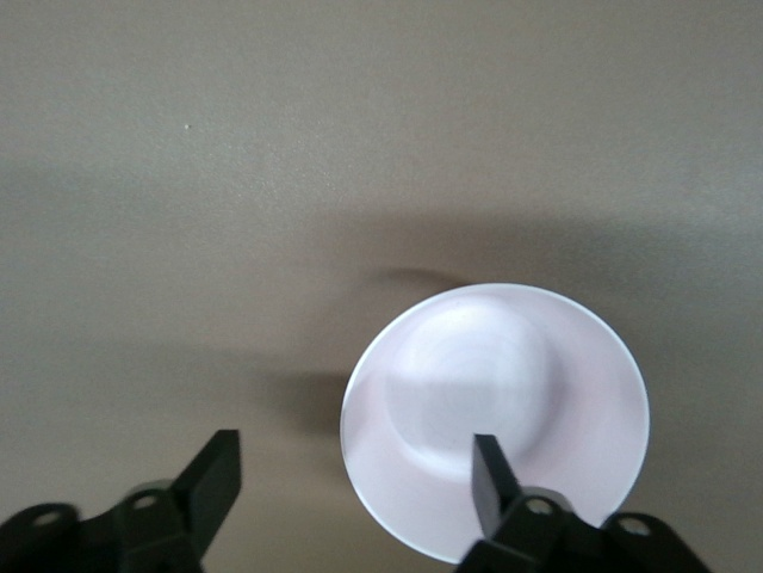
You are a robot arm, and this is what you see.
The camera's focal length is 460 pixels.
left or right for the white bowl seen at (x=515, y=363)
right

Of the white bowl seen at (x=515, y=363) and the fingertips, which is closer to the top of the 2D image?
the white bowl seen at (x=515, y=363)

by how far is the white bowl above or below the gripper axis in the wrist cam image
up 0.9 inches

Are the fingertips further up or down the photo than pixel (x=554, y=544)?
up

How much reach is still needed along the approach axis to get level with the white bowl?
2.2 inches

